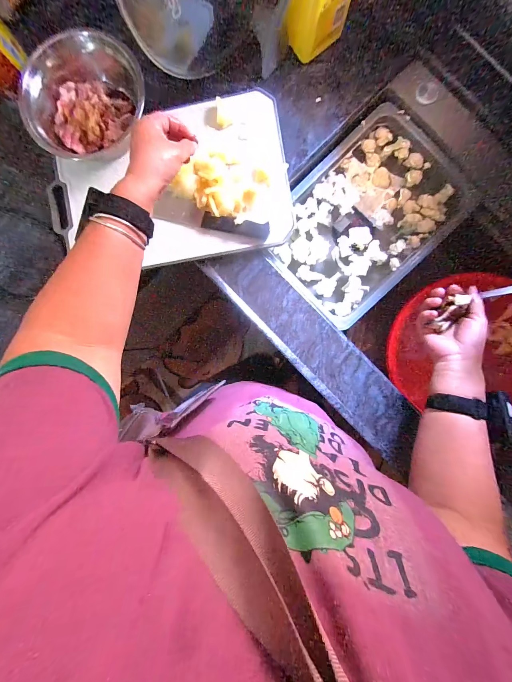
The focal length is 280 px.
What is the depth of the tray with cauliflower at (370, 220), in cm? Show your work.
Edge pixels: (293, 288), (438, 149)
True size ≈ 36.0 cm
Size in pixels = √((438 − 293)² + (288 − 149)²) = 201 px
Depth = focal length × true size / size in pixels = 280 × 36.0 / 201 = 50.1 cm
